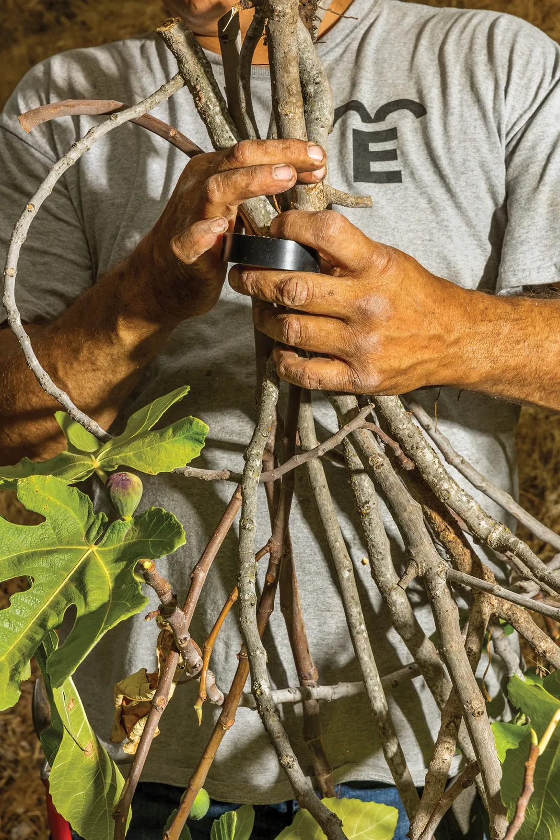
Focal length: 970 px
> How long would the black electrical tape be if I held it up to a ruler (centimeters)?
7.3 centimeters
